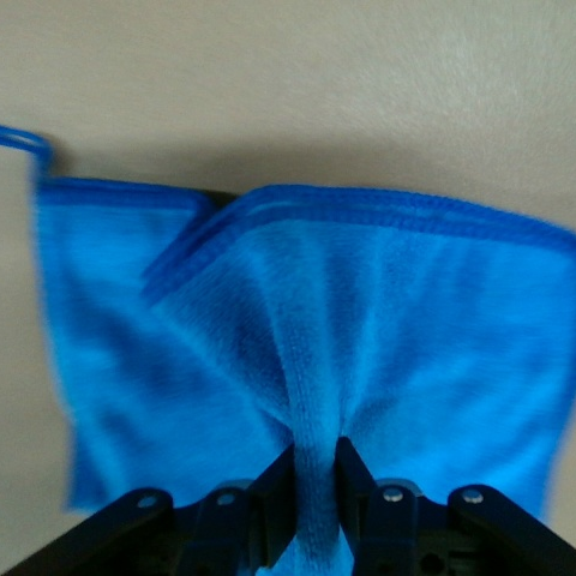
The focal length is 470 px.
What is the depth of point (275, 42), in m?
0.153
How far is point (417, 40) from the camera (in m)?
0.153
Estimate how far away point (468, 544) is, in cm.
9.7
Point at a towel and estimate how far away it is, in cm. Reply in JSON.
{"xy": [418, 327], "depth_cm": 17.1}
